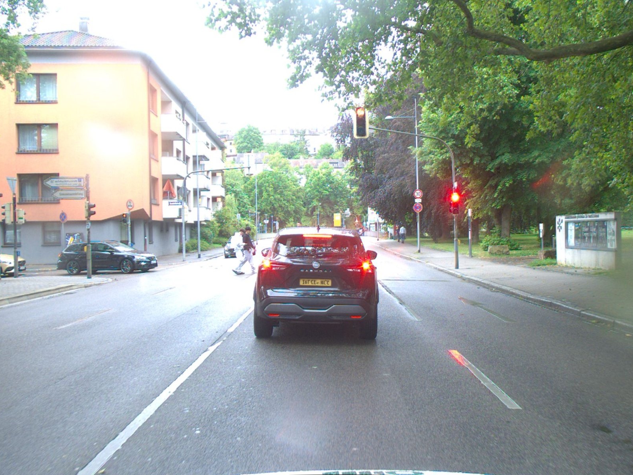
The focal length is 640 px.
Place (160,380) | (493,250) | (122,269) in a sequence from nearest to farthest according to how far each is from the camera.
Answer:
(160,380) → (122,269) → (493,250)

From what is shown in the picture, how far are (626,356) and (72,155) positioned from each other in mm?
35262

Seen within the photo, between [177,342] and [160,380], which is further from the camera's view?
[177,342]

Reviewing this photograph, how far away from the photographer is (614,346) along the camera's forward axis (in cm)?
896

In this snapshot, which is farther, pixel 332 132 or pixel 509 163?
pixel 332 132

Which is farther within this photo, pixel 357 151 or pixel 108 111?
pixel 357 151

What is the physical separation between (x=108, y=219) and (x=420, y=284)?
23.8 metres

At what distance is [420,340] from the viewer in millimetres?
9330

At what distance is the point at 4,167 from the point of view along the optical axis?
37.6m

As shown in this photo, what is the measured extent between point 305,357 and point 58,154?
3350 centimetres

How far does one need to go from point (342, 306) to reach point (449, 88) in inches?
418

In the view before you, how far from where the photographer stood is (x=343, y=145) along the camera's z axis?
6781cm

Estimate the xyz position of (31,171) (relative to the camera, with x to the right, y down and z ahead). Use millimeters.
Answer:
(-16505, -3651, 37573)

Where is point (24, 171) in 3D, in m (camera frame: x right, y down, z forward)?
(-16.91, -3.67, 37.67)

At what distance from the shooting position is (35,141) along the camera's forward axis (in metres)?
38.3

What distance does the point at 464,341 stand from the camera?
9334mm

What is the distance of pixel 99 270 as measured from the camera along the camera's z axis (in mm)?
29221

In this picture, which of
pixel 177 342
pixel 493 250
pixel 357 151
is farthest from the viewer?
pixel 357 151

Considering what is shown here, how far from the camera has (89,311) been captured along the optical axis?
13713 millimetres

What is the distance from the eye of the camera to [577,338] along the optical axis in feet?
31.3

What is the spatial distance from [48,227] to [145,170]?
657 cm

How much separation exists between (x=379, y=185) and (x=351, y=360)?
5973cm

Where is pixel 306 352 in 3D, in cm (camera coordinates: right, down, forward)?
(-13, 144, 837)
